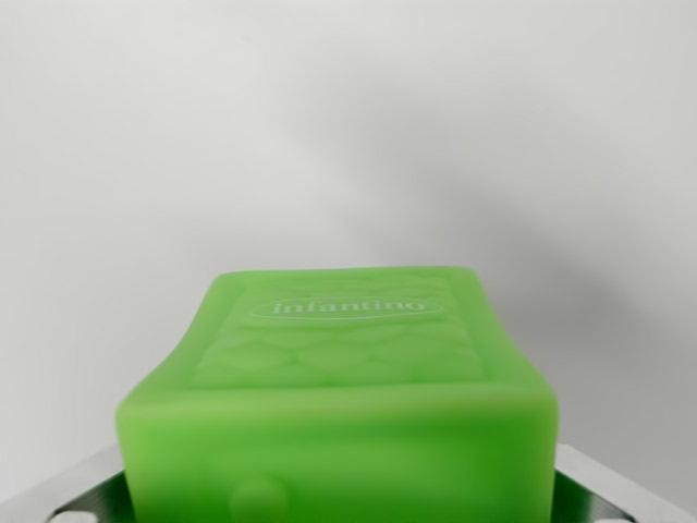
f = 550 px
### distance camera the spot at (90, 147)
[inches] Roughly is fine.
I'd say 10 in.

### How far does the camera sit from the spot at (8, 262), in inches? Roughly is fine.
It's about 10 in away.

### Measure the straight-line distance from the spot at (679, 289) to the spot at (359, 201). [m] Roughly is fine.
~0.16 m

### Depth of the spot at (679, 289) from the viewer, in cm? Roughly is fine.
27 cm.

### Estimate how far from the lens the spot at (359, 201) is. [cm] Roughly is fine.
I'd say 26 cm.

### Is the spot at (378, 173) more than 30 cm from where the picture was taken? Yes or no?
No

